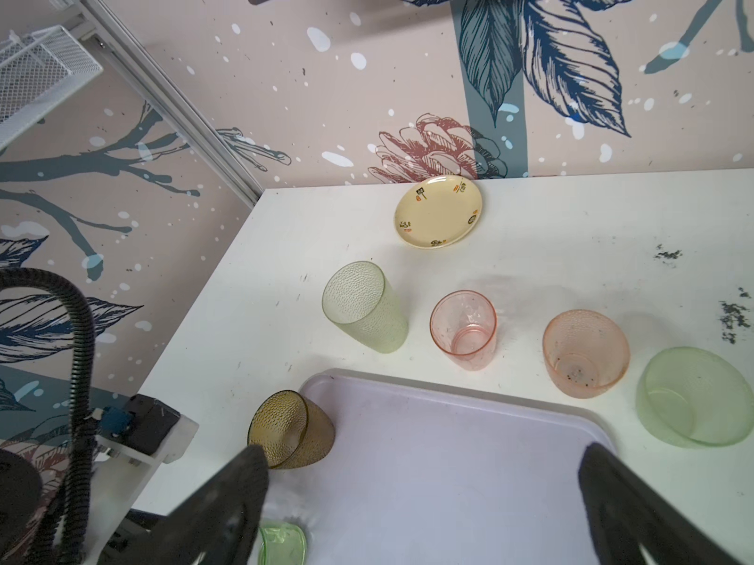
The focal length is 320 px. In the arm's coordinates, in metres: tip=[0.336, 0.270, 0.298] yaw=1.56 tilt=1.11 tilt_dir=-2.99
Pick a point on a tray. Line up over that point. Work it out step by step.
Tray: pixel (443, 479)
Where the gripper would land: (510, 506)
Offset right in the image ≈ -0.068 m
Offset up in the image ≈ 0.022 m
Image right, in the arm's axes = (cos(yaw), sin(yaw)) = (cos(1.56), sin(1.56)) = (0.011, 1.000)
Image up, in the arm's axes = (-sin(yaw), cos(yaw)) = (-1.000, 0.011)
Move = offset right · image right + offset up · image up = -0.068 · (0.011, 1.000) + 0.022 · (-1.000, 0.011) = (-0.023, -0.068) m
New position = tip + move = (0.336, 0.270) + (-0.023, -0.068) = (0.313, 0.202) m
Distance to move = √((-0.023)² + (-0.068)²) = 0.072 m
Lined up before the move (within 0.02 m)? 0.072 ≥ 0.02, so no
